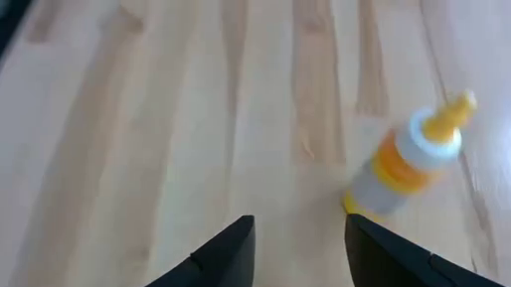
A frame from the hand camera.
lateral correction for the yellow squeeze bottle at pixel 421,147:
5.7 cm right
the yellow squeeze bottle at pixel 421,147 vertical misalignment, end effector frame:
1.6 cm up
